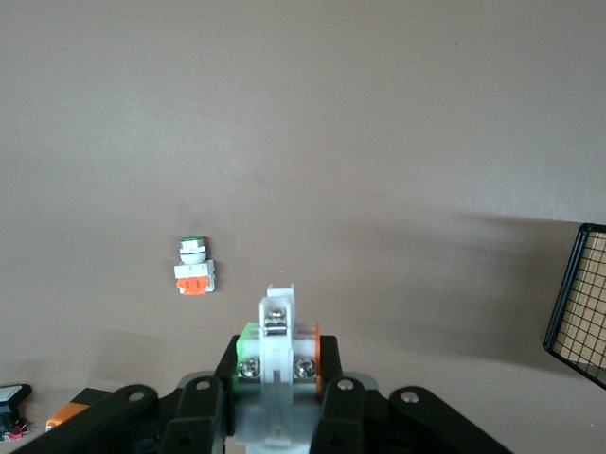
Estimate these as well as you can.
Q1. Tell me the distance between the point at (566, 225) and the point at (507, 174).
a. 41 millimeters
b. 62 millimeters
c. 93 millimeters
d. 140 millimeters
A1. c

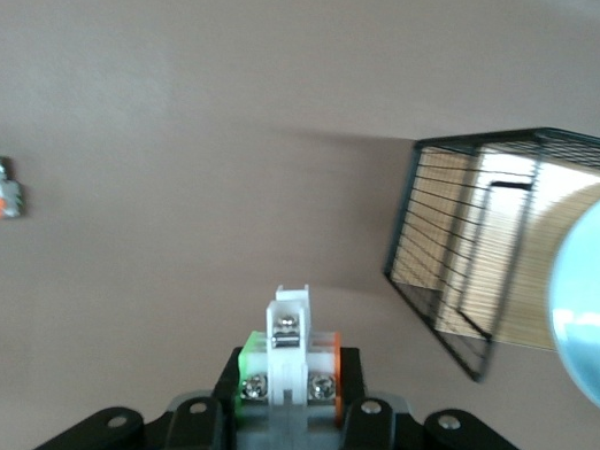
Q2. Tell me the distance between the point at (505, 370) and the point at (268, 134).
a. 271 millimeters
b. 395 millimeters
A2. b

